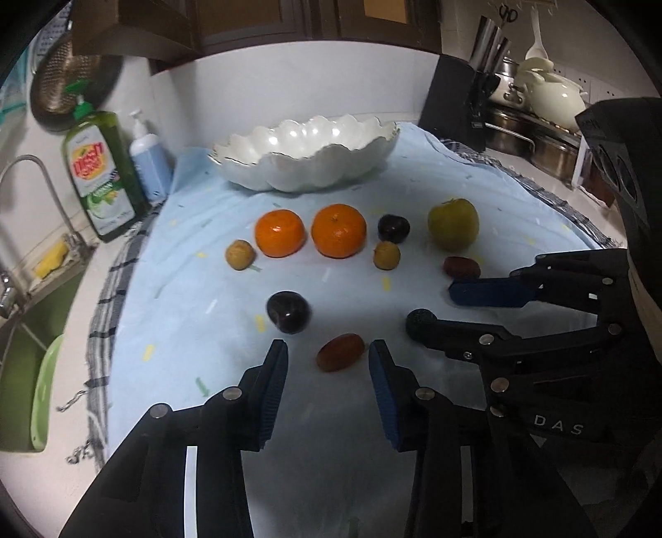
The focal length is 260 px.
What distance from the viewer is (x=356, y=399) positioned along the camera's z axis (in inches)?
5.02

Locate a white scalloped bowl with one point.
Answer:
[306,153]

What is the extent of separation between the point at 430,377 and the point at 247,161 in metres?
0.417

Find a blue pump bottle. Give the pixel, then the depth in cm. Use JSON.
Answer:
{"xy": [150, 166], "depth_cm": 31.6}

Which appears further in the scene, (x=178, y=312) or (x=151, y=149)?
(x=151, y=149)

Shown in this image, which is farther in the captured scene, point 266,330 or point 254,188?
point 254,188

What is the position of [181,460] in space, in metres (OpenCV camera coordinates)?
(-0.048, 0.058, 0.057)

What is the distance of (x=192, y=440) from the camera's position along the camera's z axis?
63 millimetres

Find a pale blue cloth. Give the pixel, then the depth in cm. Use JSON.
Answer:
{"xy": [174, 265], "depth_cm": 22.7}

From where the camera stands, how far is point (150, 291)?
201 mm

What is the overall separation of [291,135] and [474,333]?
18.59 inches

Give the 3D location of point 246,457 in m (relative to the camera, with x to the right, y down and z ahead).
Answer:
(-0.042, 0.091, 0.104)

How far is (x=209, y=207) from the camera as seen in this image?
0.317 m

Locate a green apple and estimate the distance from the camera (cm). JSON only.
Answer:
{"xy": [453, 224], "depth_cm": 18.7}

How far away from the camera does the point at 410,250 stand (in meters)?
0.215

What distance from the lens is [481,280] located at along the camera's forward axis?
0.139m

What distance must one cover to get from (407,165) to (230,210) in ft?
0.915

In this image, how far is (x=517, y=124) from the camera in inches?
16.42

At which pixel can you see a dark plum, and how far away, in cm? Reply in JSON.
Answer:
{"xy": [289, 311], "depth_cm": 15.6}

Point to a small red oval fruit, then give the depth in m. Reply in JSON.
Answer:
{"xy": [340, 353], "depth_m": 0.139}

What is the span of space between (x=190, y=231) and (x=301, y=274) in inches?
6.62

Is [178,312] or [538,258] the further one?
[178,312]

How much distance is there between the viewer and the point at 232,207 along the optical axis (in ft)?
0.979
